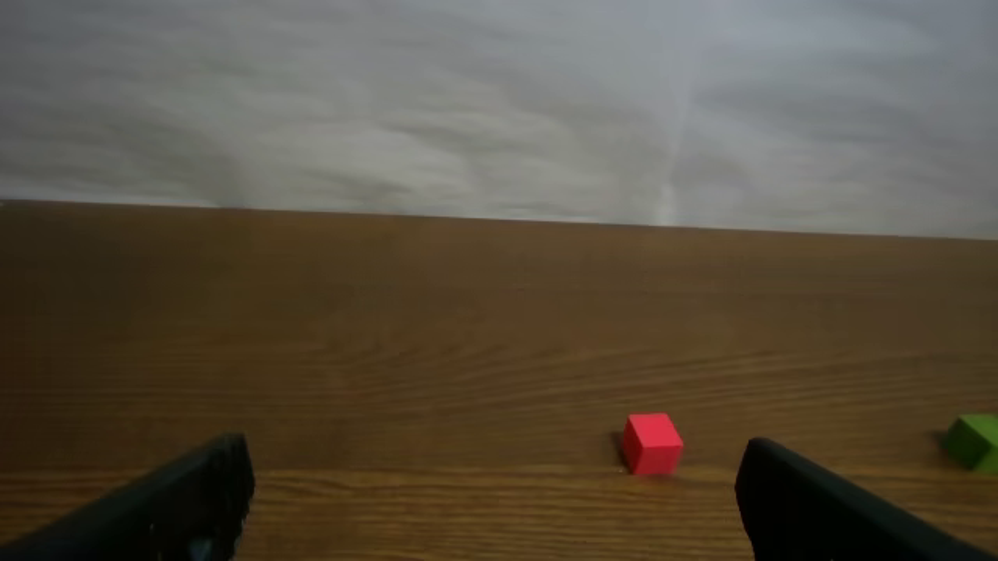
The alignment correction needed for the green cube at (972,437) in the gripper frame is 30.6 cm right and 16.5 cm down.
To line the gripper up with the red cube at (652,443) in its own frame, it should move 8.8 cm right and 14.6 cm down.
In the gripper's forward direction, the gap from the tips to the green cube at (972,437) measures 19.9 cm.
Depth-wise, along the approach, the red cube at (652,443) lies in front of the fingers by 16.1 cm.
